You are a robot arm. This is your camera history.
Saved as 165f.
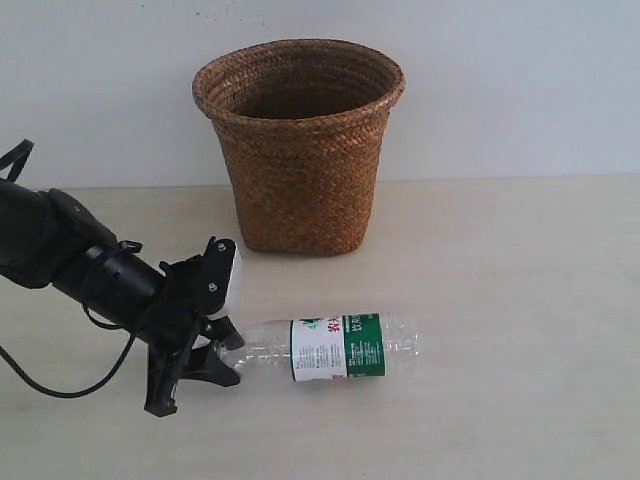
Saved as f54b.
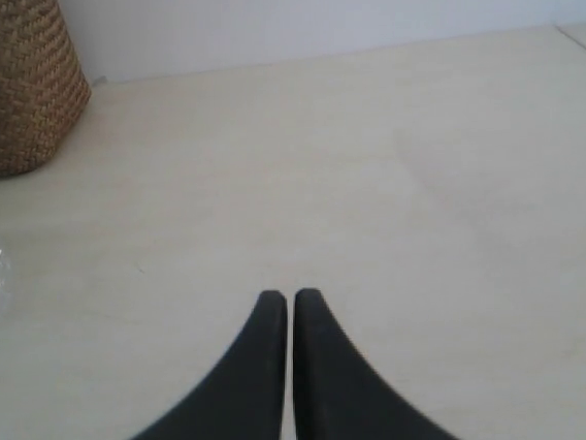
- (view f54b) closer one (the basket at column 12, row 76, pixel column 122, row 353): Pixel column 122, row 353
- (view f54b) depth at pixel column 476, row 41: 60 centimetres
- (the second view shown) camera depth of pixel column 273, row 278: 34 centimetres
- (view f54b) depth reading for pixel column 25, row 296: 36 centimetres
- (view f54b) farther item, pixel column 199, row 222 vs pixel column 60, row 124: Pixel column 60, row 124
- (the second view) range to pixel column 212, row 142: 49 centimetres
